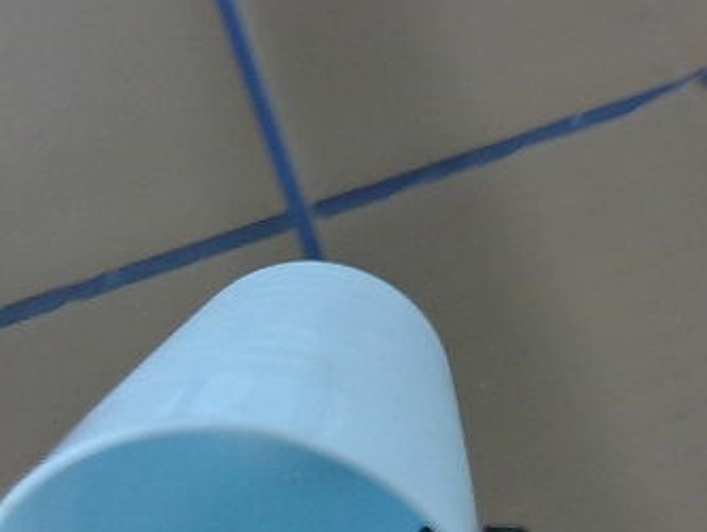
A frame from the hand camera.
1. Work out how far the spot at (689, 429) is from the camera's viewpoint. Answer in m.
0.517m
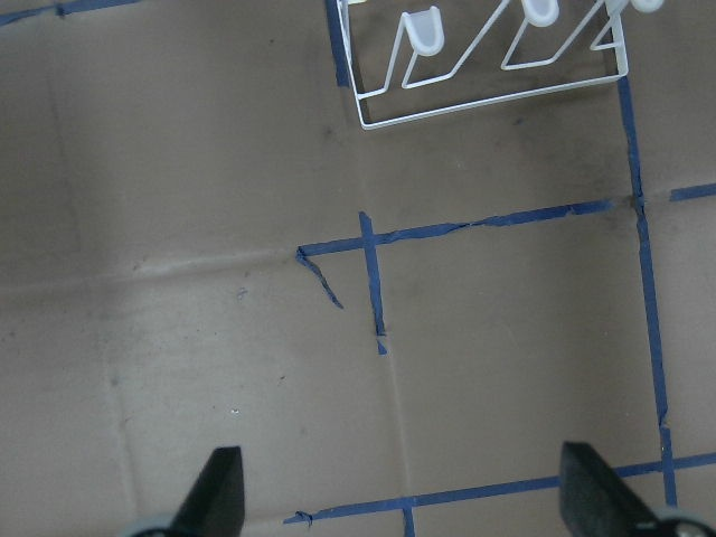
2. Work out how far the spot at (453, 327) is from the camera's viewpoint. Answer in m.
0.462m
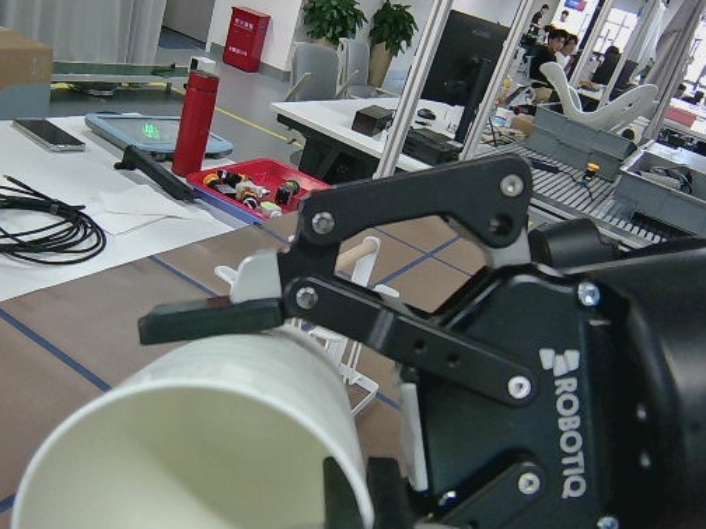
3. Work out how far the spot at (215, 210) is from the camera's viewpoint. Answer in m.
1.272m
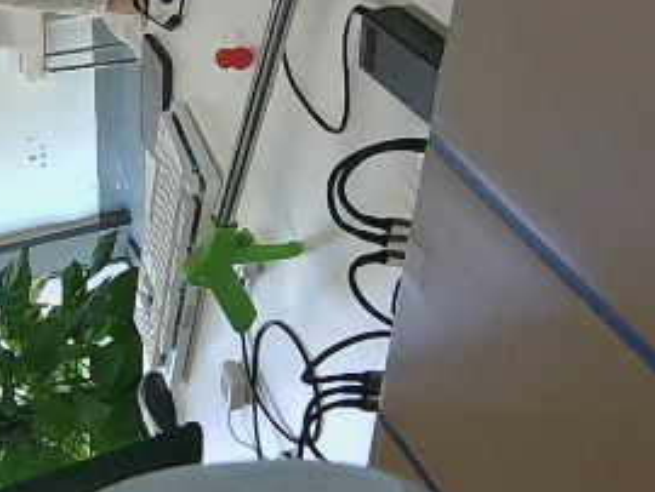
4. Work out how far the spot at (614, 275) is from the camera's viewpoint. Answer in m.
0.564m
